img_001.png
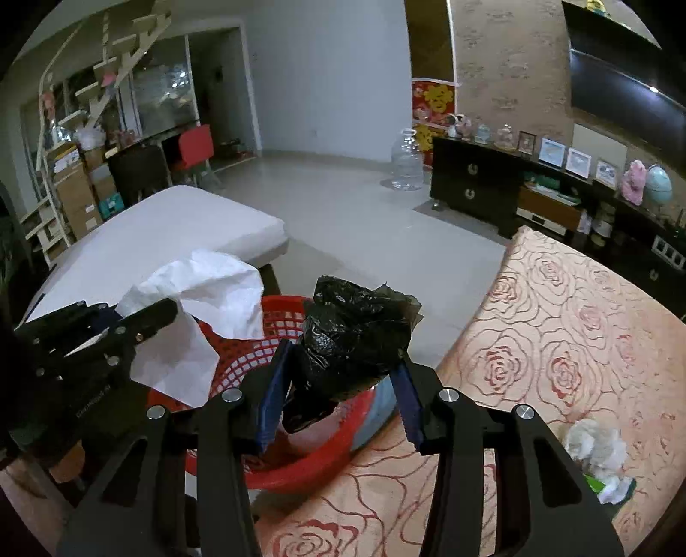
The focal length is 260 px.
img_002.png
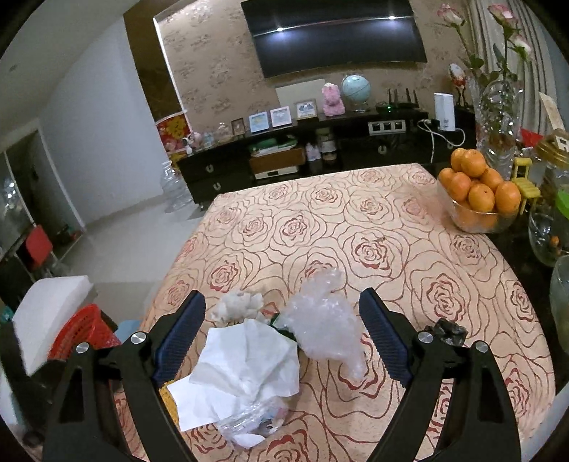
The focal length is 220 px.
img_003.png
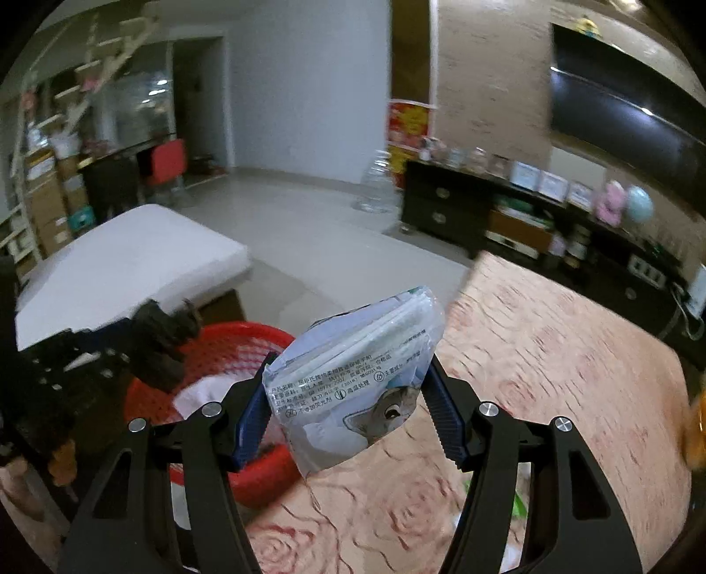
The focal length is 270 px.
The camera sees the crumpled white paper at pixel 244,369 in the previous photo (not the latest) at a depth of 16.7 centimeters.
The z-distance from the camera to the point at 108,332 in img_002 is 27.6 centimeters.
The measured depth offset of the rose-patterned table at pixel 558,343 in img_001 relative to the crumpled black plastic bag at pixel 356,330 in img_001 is 16.0 centimeters.
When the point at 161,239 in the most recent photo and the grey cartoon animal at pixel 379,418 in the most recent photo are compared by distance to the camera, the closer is the grey cartoon animal at pixel 379,418 in the most recent photo.
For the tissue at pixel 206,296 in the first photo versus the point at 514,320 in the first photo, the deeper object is the point at 514,320 in the first photo.
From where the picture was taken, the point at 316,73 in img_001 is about 195.7 centimeters away.
